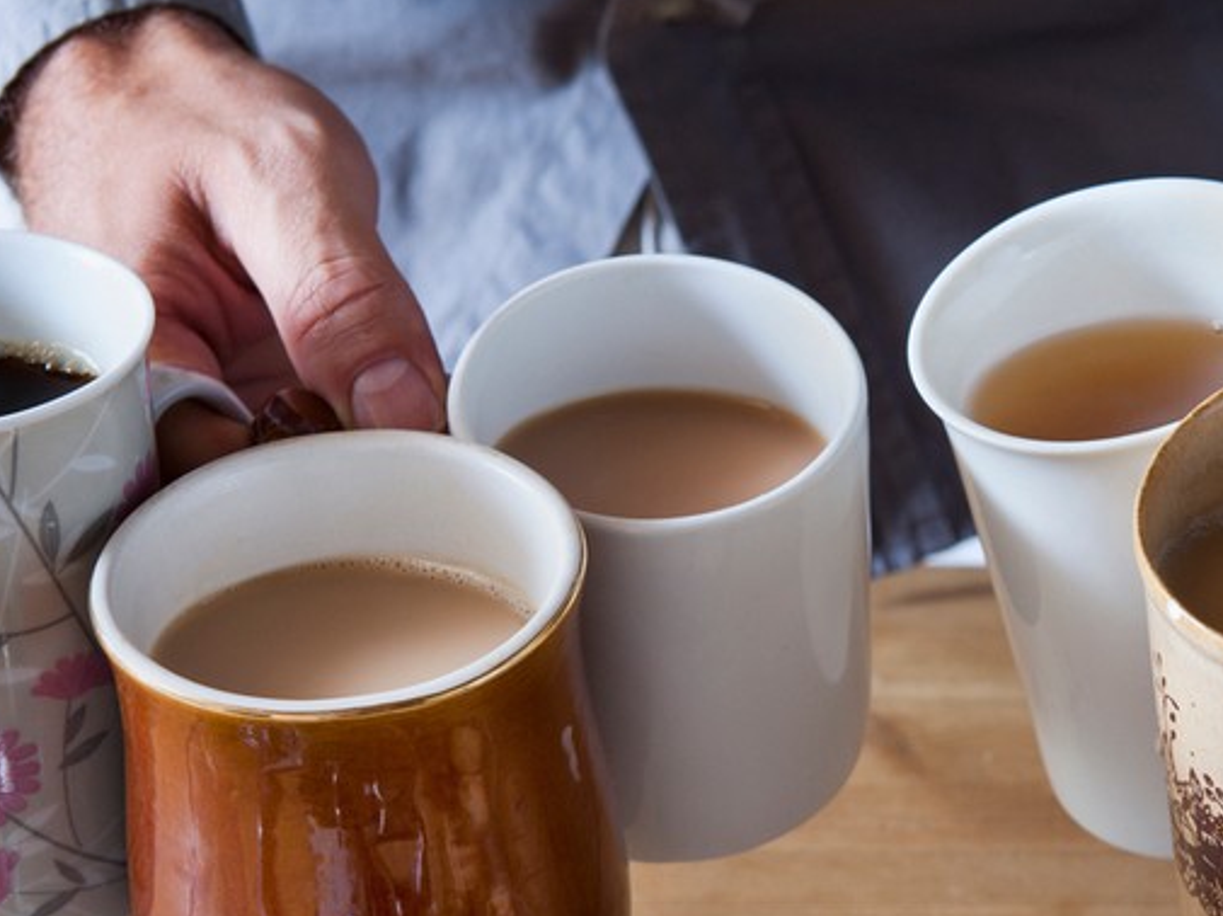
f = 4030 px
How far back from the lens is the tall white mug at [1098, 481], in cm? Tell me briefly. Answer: In camera coordinates, the tall white mug at [1098, 481] has a depth of 72.4 centimetres.
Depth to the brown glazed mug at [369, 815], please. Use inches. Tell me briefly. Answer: The camera sees the brown glazed mug at [369, 815] at a depth of 26.9 inches.
